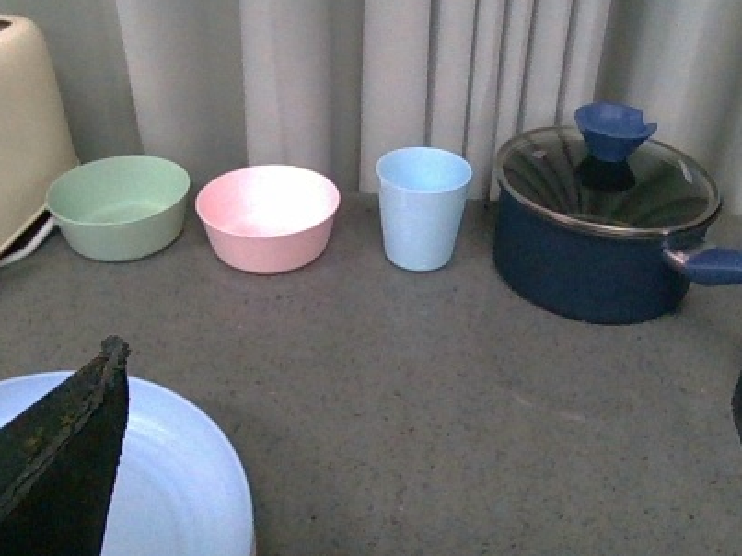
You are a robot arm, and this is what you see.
depth reading for the light blue plate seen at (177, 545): 366 mm
Hand cam up/down from the gripper's centerline for the light blue plate: down
hand lateral shift for the light blue plate: left 102 mm
